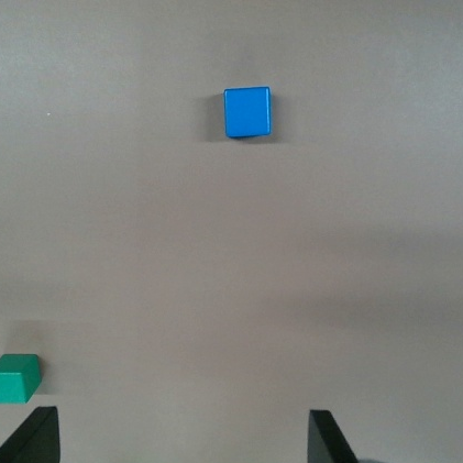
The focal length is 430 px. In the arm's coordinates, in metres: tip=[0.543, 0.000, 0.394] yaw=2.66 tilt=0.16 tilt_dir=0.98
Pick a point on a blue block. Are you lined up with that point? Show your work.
Blue block: pixel (249, 105)
Spot straight below the gripper: (209, 227)
Offset right in the picture ≈ 0.046 m
Offset up in the picture ≈ 0.144 m
Picture right, in the arm's axes = (cos(yaw), sin(yaw)) = (cos(2.66), sin(2.66)) = (-0.886, 0.463)
Picture up, in the arm's axes = (-sin(yaw), cos(yaw)) = (-0.463, -0.886)
Move = offset right × picture right + offset up × picture up = 0.046 × (-0.886, 0.463) + 0.144 × (-0.463, -0.886) = (-0.107, -0.106) m
New position = tip + move = (0.543, 0.000) + (-0.107, -0.106) = (0.436, -0.106) m
Distance to move = √((-0.107)² + (-0.106)²) = 0.151 m
Lined up (within 0.02 m)? 0.151 ≥ 0.02, so no
